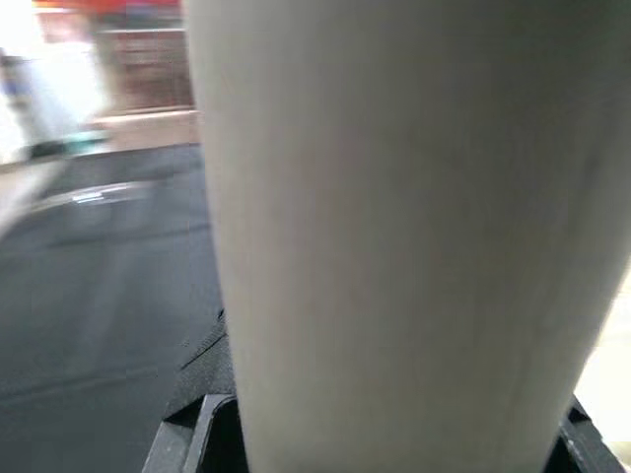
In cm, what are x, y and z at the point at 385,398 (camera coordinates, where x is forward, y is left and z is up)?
(5.4, -1.0, -2.3)

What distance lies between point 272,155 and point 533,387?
0.047m

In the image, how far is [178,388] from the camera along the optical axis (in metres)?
0.066

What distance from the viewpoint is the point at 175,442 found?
6.0 cm

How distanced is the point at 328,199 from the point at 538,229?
0.023 m

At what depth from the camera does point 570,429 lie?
61 millimetres

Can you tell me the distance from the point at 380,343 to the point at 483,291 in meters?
0.014

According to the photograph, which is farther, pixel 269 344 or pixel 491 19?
pixel 269 344

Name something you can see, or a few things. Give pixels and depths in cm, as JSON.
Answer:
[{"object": "leg", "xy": [393, 236], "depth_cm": 4.4}]

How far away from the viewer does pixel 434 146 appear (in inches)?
1.54

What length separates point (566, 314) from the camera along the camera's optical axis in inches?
1.93

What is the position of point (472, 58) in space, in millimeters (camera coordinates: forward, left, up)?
(36, -15, 16)

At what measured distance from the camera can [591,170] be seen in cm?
4.1

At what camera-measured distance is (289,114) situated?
0.041 metres

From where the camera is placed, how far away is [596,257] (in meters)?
0.046

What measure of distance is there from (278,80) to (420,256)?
0.080 ft
